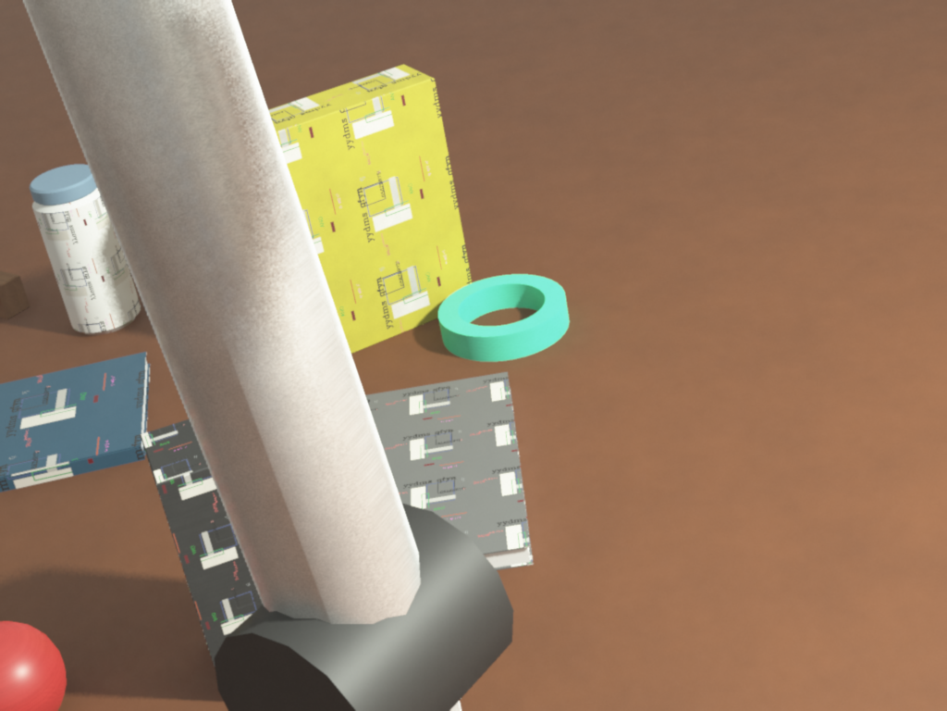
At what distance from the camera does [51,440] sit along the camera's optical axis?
1261mm

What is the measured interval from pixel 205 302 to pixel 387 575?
15.7cm

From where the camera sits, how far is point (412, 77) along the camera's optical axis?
4.217 ft

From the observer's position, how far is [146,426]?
1280mm

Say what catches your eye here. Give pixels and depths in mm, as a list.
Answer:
- box (377,200): 1291 mm

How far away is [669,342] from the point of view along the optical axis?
1261mm

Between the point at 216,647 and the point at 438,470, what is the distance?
0.243m

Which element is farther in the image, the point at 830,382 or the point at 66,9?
the point at 830,382

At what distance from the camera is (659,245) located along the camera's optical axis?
4.652 ft

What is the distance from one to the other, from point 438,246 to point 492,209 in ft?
0.740

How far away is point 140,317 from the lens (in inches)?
57.79

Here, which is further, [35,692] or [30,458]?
[30,458]

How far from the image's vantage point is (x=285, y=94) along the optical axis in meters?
1.970

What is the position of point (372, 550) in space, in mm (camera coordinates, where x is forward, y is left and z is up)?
(690, 46, -88)

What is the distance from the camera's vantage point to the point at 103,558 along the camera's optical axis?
1.123 metres

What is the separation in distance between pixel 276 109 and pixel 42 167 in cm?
71.6

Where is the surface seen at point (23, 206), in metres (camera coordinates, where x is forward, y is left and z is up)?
(1.775, 0.521, 0.172)

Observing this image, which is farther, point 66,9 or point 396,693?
point 396,693
